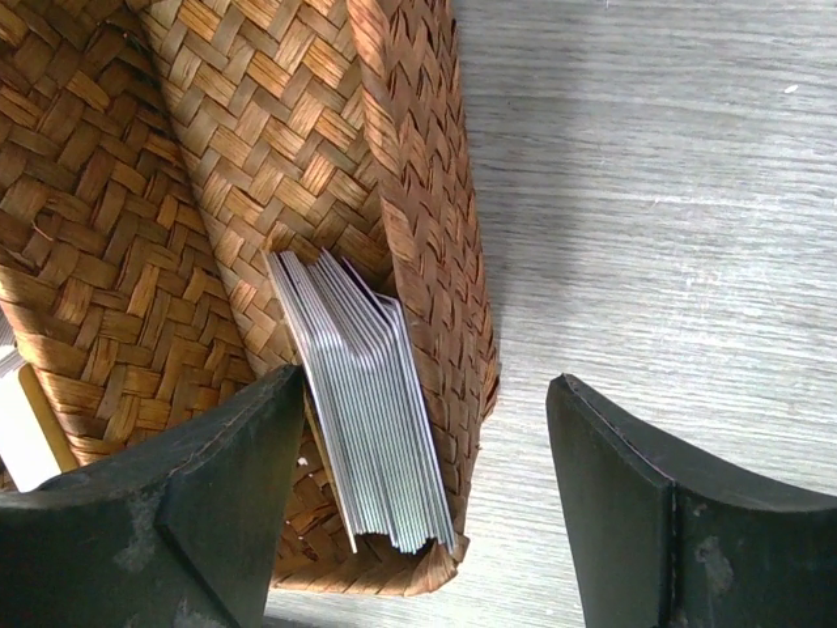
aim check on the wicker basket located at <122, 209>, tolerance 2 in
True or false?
false

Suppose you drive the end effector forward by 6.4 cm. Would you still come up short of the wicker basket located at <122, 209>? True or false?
false

